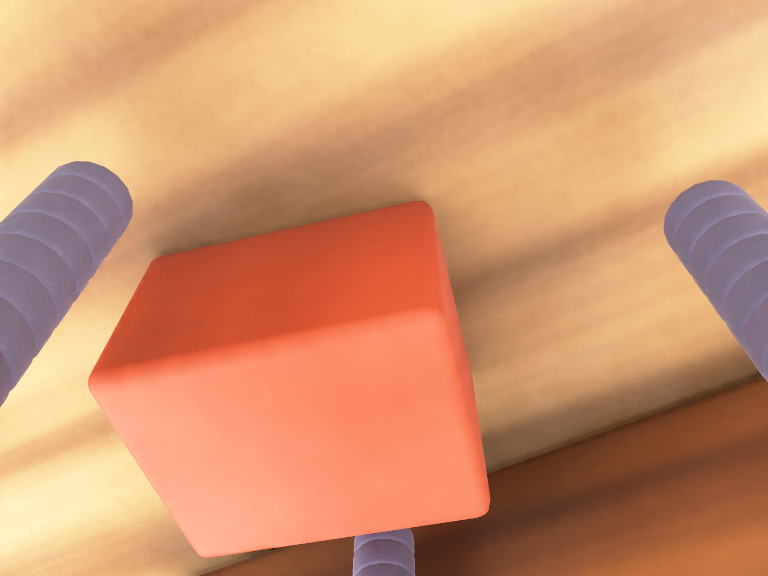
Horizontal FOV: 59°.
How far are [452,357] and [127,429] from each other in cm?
5.6

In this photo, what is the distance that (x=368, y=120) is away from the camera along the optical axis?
0.413 ft

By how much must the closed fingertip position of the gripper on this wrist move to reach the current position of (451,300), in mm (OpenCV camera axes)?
(11, -7, 3)

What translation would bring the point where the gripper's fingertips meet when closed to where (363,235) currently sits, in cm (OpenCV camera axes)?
(-0.6, -2.0, -0.3)

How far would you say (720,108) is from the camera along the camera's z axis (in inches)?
4.89

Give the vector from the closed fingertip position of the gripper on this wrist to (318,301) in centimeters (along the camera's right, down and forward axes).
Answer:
(-1.2, -0.8, -1.8)

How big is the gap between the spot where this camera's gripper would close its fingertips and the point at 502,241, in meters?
0.032

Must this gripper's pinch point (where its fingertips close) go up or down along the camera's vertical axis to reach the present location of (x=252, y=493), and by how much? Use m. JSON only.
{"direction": "down", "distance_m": 0.027}

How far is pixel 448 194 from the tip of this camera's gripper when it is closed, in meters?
0.031

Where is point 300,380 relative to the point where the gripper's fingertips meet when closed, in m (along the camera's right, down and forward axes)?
(-0.015, 0.005, -0.021)

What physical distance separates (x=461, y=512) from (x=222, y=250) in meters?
0.068

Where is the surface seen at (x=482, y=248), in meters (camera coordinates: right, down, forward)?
(0.020, -0.008, 0.141)

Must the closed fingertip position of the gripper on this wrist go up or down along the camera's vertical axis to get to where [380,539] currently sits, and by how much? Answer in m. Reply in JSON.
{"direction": "down", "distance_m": 0.046}

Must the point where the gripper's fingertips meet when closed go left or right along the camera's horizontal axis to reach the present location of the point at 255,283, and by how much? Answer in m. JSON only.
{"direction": "left", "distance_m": 0.025}

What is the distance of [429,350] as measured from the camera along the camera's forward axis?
10.5 centimetres

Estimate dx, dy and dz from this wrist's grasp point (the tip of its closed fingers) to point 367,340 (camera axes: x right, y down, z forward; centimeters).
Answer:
(-0.4, -0.2, -2.5)

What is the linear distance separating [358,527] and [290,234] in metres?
0.058

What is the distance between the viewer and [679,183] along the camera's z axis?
133mm

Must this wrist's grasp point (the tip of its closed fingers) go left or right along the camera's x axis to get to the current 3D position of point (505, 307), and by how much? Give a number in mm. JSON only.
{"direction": "right", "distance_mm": 25}

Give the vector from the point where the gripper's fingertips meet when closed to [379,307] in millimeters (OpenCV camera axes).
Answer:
(-2, -7, -23)
